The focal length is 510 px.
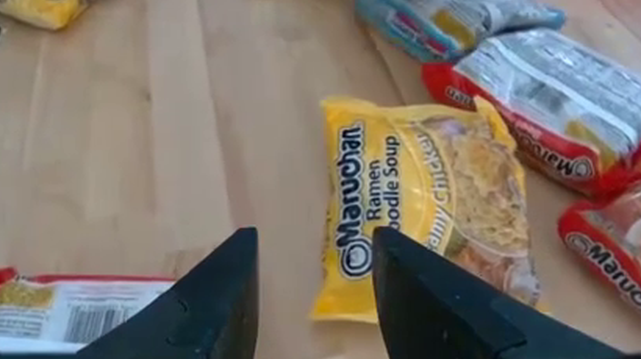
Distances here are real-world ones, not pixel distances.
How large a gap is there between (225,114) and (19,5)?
0.707 ft

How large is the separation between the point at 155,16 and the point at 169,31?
2.8 cm

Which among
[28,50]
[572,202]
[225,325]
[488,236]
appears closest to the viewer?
[225,325]

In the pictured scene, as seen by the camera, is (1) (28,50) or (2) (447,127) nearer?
(2) (447,127)

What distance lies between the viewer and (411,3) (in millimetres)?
384

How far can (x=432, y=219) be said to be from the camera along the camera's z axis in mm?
270

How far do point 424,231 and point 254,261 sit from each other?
187 millimetres

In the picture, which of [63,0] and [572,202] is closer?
[572,202]

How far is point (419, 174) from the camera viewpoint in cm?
28.4

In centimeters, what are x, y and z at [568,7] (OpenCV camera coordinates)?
(21.4, -15.1, 45.3)

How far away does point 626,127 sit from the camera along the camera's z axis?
1.065 feet

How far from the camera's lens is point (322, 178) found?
33.1 centimetres

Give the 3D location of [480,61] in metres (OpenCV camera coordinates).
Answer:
(0.109, -0.081, 0.356)

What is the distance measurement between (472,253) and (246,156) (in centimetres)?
15.7

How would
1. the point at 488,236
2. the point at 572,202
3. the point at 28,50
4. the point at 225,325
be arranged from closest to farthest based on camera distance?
the point at 225,325
the point at 488,236
the point at 572,202
the point at 28,50

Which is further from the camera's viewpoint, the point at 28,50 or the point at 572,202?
the point at 28,50

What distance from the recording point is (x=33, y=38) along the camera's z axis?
408 mm

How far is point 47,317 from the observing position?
0.235 m

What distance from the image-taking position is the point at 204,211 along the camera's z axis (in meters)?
0.313

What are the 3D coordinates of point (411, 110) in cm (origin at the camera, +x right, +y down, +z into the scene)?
(5.6, -4.4, 32.2)

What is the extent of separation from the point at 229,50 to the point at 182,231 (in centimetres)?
17.2

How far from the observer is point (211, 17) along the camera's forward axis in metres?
0.431

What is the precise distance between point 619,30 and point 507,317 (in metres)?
0.451
